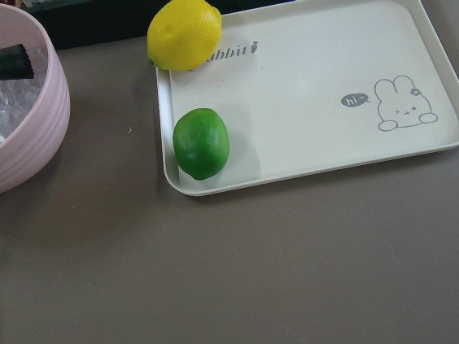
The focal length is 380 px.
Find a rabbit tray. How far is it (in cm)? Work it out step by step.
Pixel: (321, 85)
Edges: (159, 115), (447, 60)
Size in pixels = √((447 − 159)² + (115 − 60)²) = 293 px
True size ≈ 31.0 cm
Distance from the camera = focal length × true size ÷ size in pixels = 380 × 31.0 ÷ 293 = 40.2 cm
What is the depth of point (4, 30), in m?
0.37
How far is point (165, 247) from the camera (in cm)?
35.3
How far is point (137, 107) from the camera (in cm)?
41.6
